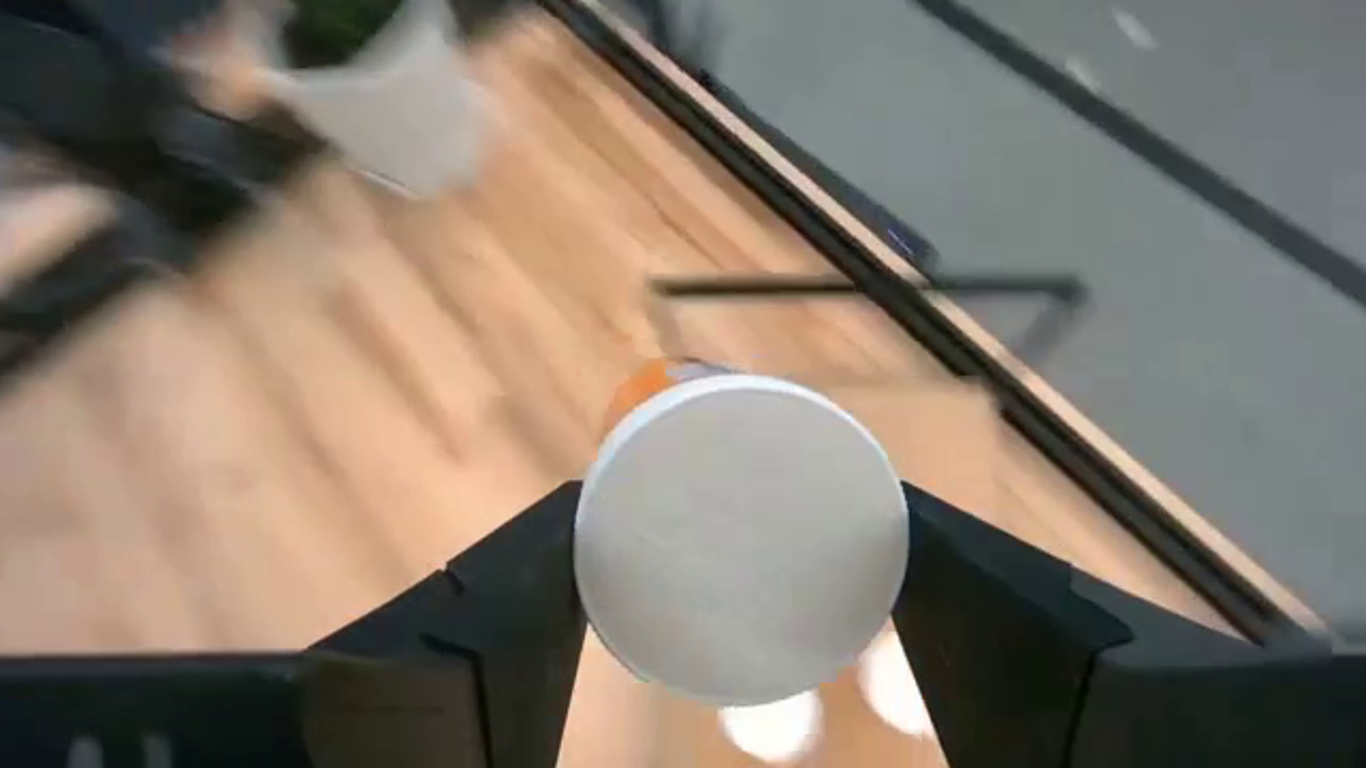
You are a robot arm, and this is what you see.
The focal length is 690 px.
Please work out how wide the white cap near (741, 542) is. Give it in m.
I'd put it at 0.045 m.
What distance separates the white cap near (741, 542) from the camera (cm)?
Close to 9.2 cm.
